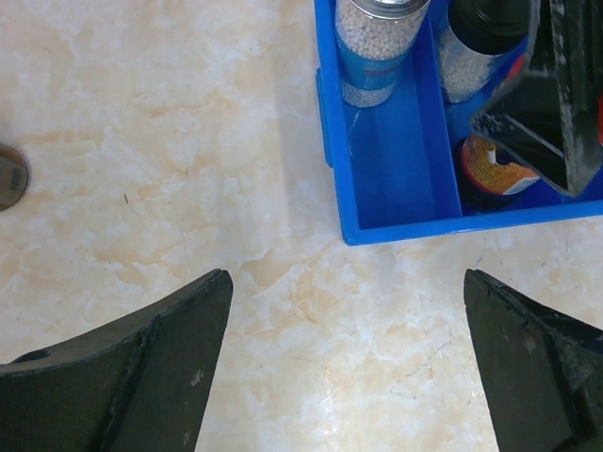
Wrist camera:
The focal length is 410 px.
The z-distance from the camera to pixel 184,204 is 14.4 in.
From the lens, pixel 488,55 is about 10.8 in away.
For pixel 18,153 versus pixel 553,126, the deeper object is pixel 18,153.
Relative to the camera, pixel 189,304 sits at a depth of 4.5 in.
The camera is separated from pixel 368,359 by 13.6 in.
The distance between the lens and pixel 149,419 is 3.6 in.
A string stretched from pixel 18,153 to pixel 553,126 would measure 15.9 in.
